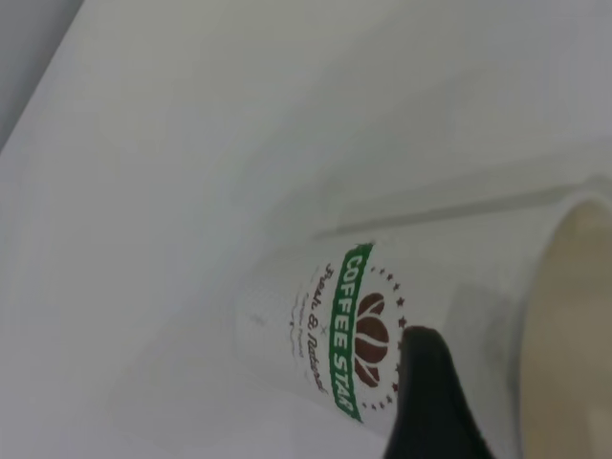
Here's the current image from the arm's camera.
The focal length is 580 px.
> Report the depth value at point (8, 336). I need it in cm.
46.8 cm.
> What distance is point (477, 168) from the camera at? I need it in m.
0.228 m.
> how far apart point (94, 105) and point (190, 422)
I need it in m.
0.202 m.
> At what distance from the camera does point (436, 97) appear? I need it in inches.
9.2 in.
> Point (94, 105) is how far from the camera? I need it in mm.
365 mm.
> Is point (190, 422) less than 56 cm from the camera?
Yes.
